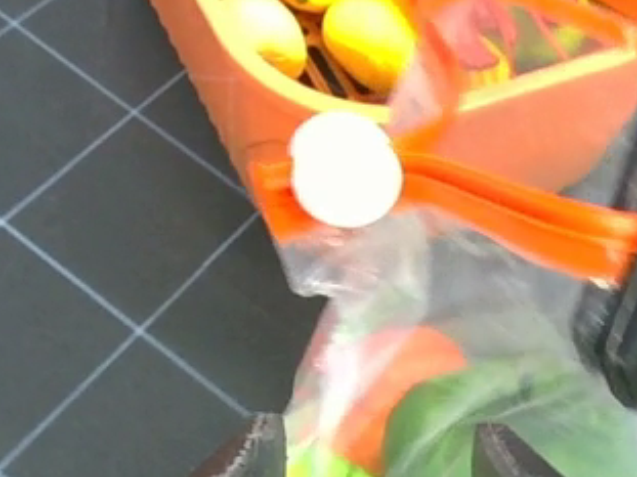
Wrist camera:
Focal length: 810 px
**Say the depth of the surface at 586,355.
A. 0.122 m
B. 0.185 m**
A

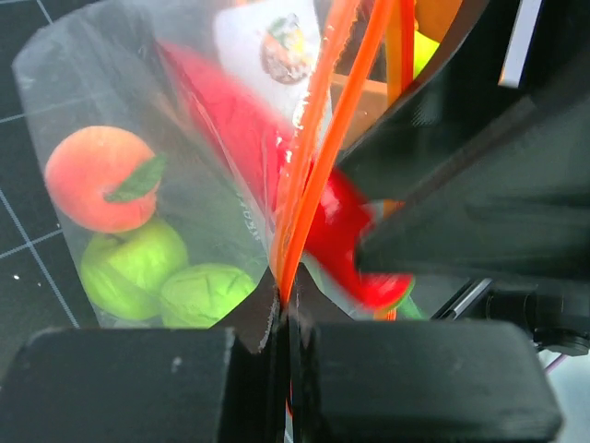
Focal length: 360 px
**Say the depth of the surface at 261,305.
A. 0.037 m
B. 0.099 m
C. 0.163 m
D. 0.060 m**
B

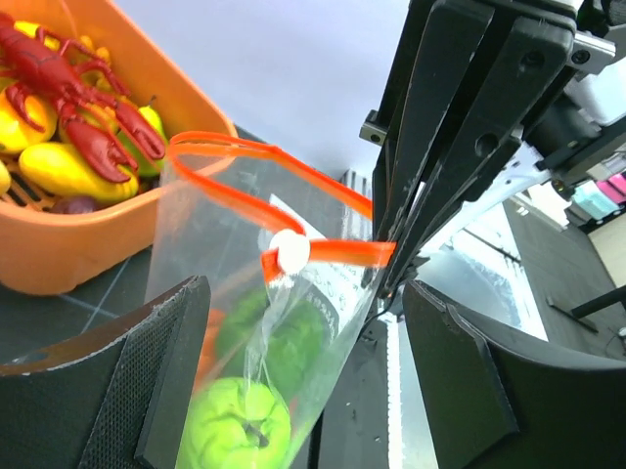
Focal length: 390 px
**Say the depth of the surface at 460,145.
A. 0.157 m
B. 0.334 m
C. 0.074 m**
A

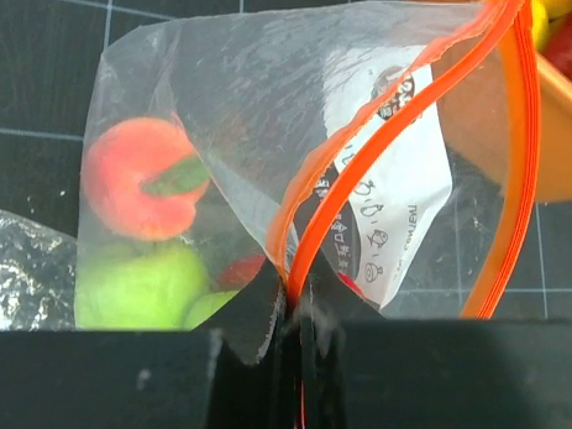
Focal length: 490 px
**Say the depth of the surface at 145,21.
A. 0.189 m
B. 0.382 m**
B

